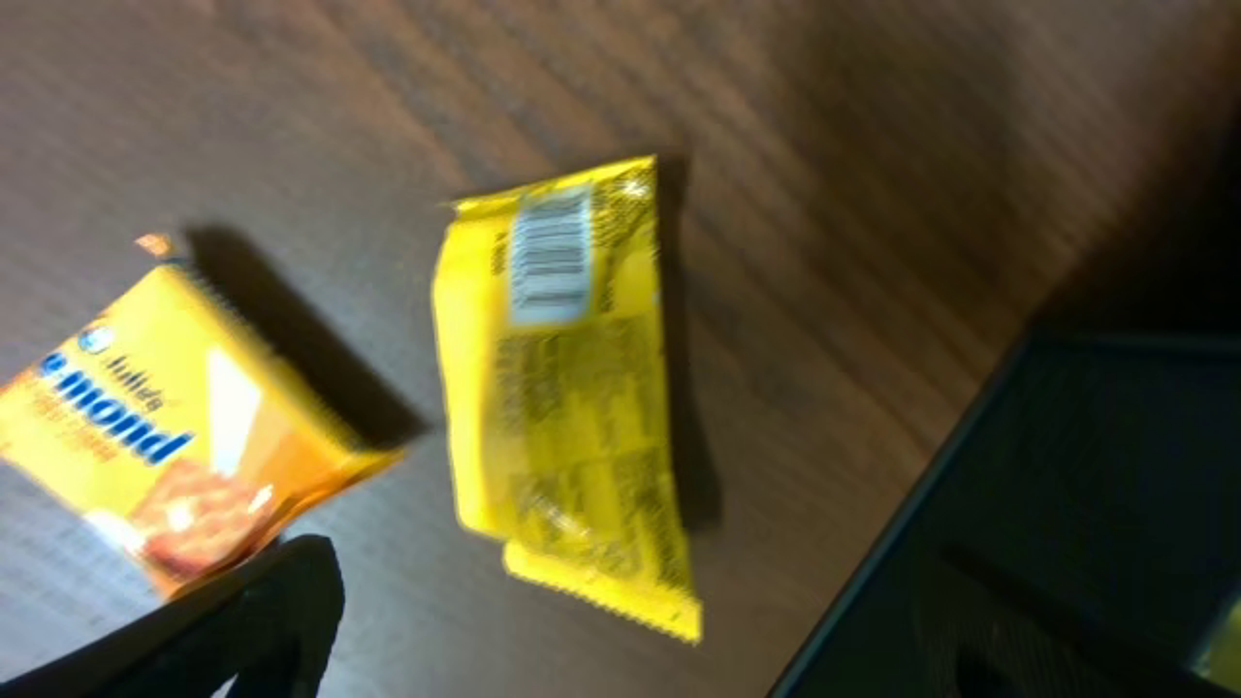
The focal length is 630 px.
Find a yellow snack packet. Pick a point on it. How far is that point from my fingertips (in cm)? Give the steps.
Where the fingertips would meet: at (619, 573), depth ≈ 9.5 cm
Yellow snack packet: at (549, 320), depth ≈ 13.6 cm
Forward = object depth - fingertip depth = 13.6 - 9.5 = 4.1 cm
Right of the fingertips ≈ -1.5 cm
Down from the fingertips ≈ -4.0 cm
Total distance = √(forward² + right² + down²) = √(4.1² + (-1.5)² + (-4.0)²) = 5.9 cm
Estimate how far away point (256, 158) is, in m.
0.152
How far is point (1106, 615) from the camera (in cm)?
12.6
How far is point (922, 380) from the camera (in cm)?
18.4
